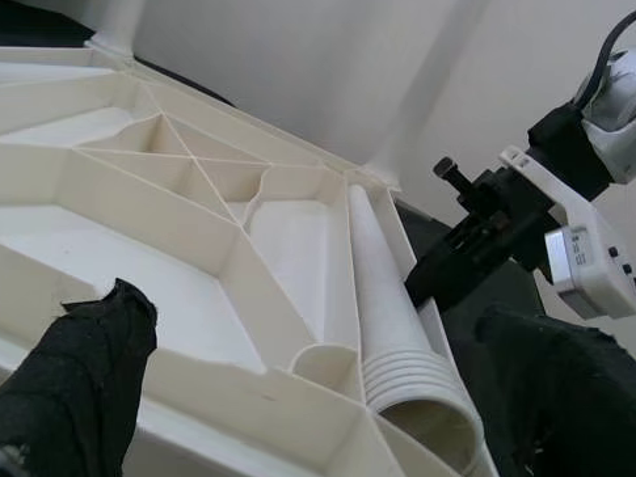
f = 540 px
### what depth is the surface at (397, 323) at
(in cm) Return JSON.
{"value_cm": 26.3}

### what depth is the surface at (36, 216) at
(in cm) Return JSON.
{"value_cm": 23.5}

### what depth is the surface at (116, 397) at
(in cm) Return JSON.
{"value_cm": 7.8}

### what depth is the surface at (116, 311) at
(in cm) Return JSON.
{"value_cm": 8.4}

